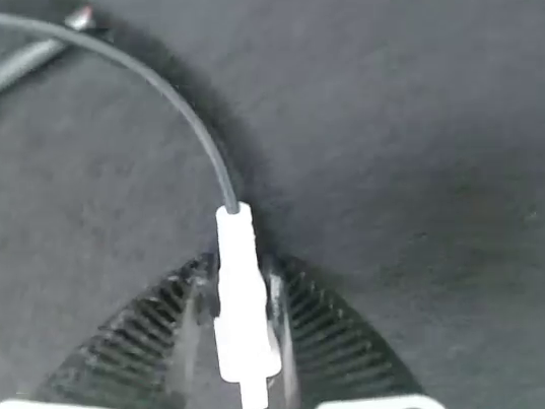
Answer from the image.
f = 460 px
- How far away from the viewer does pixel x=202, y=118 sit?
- 10.1 cm
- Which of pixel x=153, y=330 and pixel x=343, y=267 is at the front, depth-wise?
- Pixel x=153, y=330
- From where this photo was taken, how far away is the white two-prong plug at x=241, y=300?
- 11.7 cm
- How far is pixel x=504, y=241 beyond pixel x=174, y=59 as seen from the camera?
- 2.0 cm
